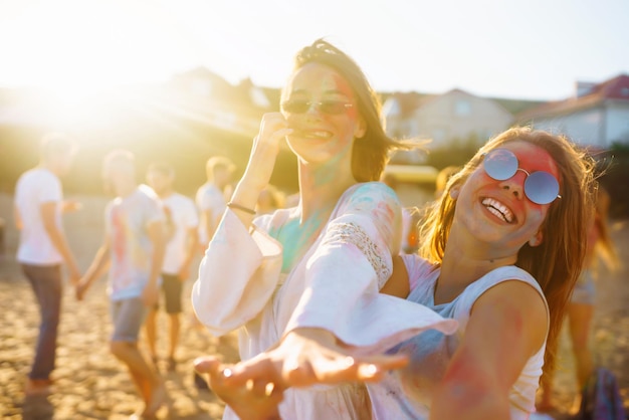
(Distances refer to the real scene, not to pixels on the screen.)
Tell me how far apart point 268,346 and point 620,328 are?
8.02m

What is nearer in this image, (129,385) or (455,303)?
(455,303)

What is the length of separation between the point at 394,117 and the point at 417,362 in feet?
143

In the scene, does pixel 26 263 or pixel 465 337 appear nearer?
pixel 465 337

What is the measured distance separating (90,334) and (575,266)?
6861 millimetres

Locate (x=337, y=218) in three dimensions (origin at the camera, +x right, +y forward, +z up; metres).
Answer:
(0.06, 1.59, -0.02)

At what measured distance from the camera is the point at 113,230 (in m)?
4.85

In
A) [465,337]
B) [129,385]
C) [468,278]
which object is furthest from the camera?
[129,385]

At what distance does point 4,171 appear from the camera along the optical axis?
78.2 feet

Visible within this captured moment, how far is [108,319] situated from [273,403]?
7.64 meters

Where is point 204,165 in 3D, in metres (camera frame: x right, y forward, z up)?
(-4.96, 25.66, 2.02)

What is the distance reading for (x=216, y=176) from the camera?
22.4 feet

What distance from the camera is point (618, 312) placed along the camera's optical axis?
9250mm

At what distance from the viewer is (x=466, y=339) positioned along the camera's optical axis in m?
1.26

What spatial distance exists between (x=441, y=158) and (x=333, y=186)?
1277 inches

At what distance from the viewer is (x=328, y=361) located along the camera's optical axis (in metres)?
1.02

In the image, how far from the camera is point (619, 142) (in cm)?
3019

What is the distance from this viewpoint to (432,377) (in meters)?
1.42

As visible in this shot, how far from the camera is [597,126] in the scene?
31.5 m

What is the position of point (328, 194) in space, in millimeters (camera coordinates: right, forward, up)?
(45, 1893, 52)

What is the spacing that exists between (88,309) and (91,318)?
0.56 m

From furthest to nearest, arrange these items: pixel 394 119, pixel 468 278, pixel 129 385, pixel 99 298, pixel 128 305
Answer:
pixel 394 119 > pixel 99 298 > pixel 129 385 > pixel 128 305 > pixel 468 278
